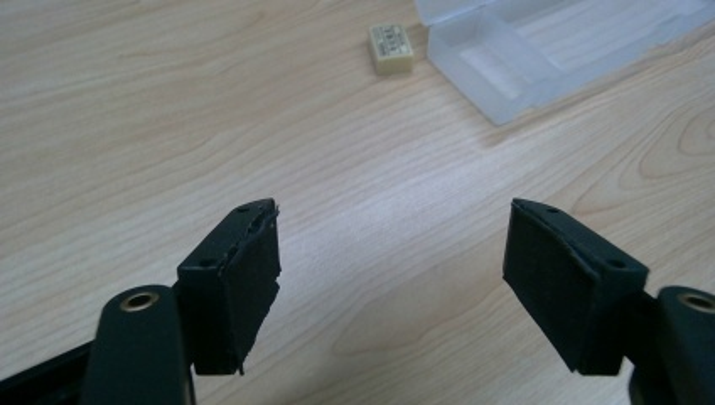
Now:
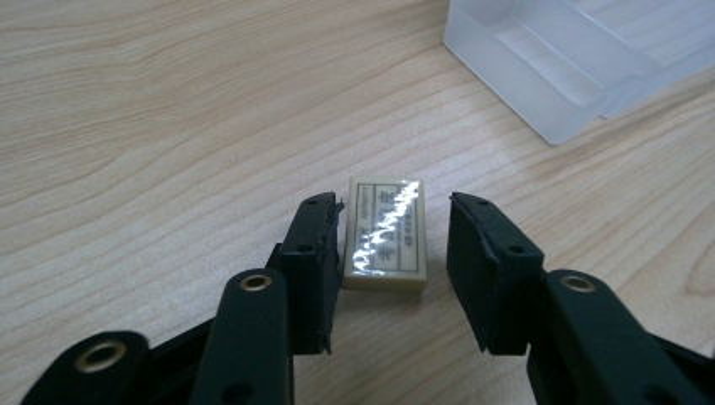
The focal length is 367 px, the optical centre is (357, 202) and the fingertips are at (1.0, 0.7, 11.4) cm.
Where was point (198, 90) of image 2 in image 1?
[259, 93]
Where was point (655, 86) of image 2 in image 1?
[567, 86]
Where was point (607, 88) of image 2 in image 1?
[528, 88]
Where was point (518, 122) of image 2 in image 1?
[475, 110]
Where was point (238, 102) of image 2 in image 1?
[287, 100]
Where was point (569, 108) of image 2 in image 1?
[504, 102]
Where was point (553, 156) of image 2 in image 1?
[497, 132]
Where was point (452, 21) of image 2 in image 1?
[431, 42]
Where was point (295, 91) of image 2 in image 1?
[325, 93]
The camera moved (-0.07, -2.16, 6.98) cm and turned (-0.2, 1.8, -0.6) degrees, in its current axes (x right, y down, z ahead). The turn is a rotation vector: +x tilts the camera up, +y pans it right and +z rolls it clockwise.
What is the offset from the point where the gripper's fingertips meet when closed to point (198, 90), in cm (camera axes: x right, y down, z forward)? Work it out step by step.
Same point in image 1: (259, 93)
Lens distortion: small
Without the rotation = (259, 93) rotated by (0.2, -1.8, 0.6) degrees = (248, 90)
Parallax in x = 248 - 198 = 50 px
Pixels from centre = 248 - 357 = -109 px
Depth = (focal length * move right - pixels from centre * move ahead) / parallax = (367 * (-0.07) - (-109) * 6.98) / 50 = (-25.69 - (-760.82)) / 50 = 735.13 / 50 = 14.7 cm
Right of the camera = (x - centre x) * depth / focal length = (198 - 357) * 14.7 / 367 = -6.4 cm
Down from the camera = (y - centre y) * depth / focal length = (90 - 202) * 14.7 / 367 = -4.5 cm
Offset = (right, down, depth) - fingertips = (-6.4, -4.5, 14.7) - (1.0, 0.7, 11.4) = (-7.4, -5.2, 3.3) cm
Is that point where the fingertips would close? no
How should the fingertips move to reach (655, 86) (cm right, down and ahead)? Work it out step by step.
Same point in image 1: (567, 86)
Lens distortion: small
Without the rotation = (567, 86) rotated by (0.2, -1.8, 0.6) degrees = (553, 89)
Parallax in x = 553 - 655 = -102 px
Pixels from centre = 553 - 357 = 196 px
Depth = (focal length * move right - pixels from centre * move ahead) / parallax = (367 * (-0.07) - 196 * 6.98) / (-102) = (-25.69 - 1368.08) / (-102) = -1393.77 / (-102) = 13.7 cm
Right of the camera = (x - centre x) * depth / focal length = (655 - 357) * 13.7 / 367 = 11.1 cm
Down from the camera = (y - centre y) * depth / focal length = (86 - 202) * 13.7 / 367 = -4.3 cm
Offset = (right, down, depth) - fingertips = (11.1, -4.3, 13.7) - (1.0, 0.7, 11.4) = (10.1, -5.0, 2.3) cm
Is that point where the fingertips would close? no
